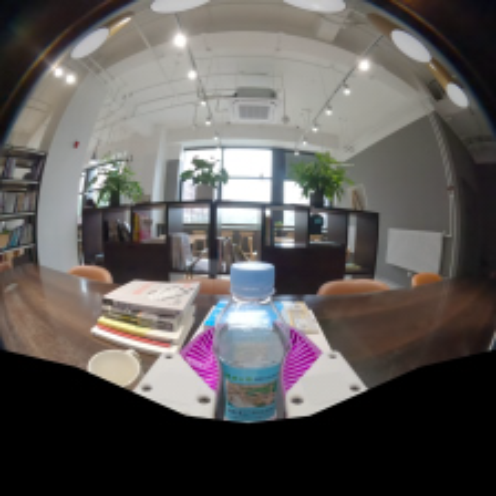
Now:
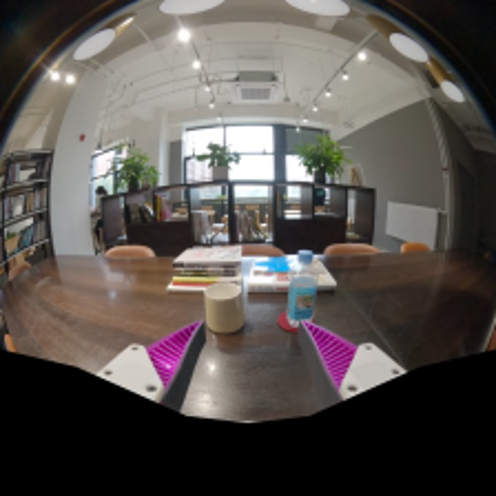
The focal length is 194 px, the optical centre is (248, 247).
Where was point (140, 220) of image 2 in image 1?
[118, 238]
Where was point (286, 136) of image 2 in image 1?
[285, 161]
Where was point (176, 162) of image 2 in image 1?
[171, 183]
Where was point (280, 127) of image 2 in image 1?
[279, 151]
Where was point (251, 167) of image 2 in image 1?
[247, 191]
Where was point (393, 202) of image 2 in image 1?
[394, 229]
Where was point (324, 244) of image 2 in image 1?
[319, 280]
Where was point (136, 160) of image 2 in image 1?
[119, 173]
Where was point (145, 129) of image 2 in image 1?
[143, 145]
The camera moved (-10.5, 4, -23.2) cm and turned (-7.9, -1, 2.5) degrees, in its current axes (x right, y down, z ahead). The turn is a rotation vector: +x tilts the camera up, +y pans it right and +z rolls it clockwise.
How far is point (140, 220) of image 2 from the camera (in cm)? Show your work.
In image 1: (118, 238)
Lens distortion: too large to triangulate
Depth by eye ≈ 174.5 cm
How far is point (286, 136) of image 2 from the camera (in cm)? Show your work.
In image 1: (285, 161)
Lens distortion: too large to triangulate
Depth by eye ≈ 548.1 cm
